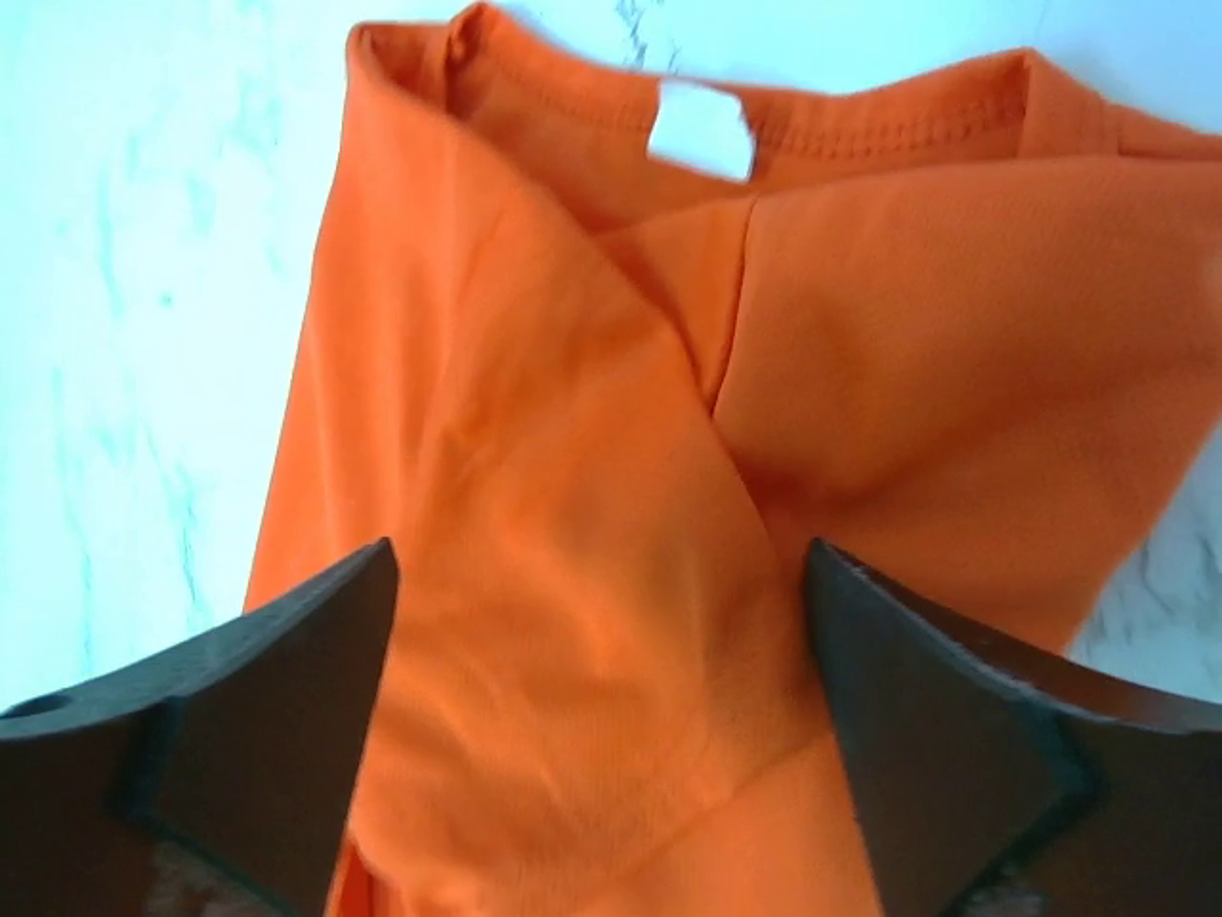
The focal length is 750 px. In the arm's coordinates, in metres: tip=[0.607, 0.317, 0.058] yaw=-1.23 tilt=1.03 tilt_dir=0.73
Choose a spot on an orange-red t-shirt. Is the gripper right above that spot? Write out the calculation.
Orange-red t-shirt: at (600, 373)
Going straight down, the gripper lands at: (623, 560)
Offset right in the image ~ -0.006 m
Offset up in the image ~ 0.040 m
Image right, in the arm's axes = (cos(yaw), sin(yaw)) = (cos(-1.23), sin(-1.23)) = (0.334, -0.942)
Image up, in the arm's axes = (-sin(yaw), cos(yaw)) = (0.942, 0.334)
Move = offset right * image right + offset up * image up = -0.006 * (0.334, -0.942) + 0.040 * (0.942, 0.334) = (0.036, 0.019) m
Goal = tip + move = (0.607, 0.317) + (0.036, 0.019) = (0.643, 0.336) m
Length of the move = sqrt(0.036**2 + 0.019**2) = 0.041 m
Lined up (within 0.02 m)? 0.041 >= 0.02, so no
